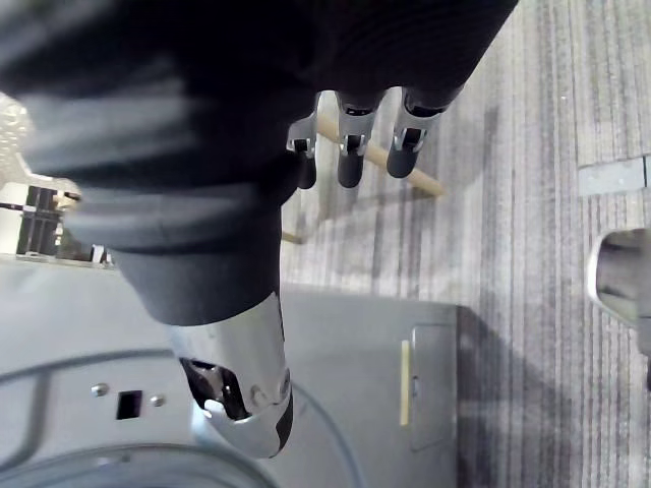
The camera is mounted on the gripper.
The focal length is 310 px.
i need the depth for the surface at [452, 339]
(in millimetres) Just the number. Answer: 458
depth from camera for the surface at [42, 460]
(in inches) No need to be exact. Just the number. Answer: 7
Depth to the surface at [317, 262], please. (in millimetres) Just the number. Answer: 757
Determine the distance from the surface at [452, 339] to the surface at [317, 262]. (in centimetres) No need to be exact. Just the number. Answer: 37
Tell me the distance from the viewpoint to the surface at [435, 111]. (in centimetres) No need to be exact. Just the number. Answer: 12
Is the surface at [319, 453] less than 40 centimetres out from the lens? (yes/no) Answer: Yes
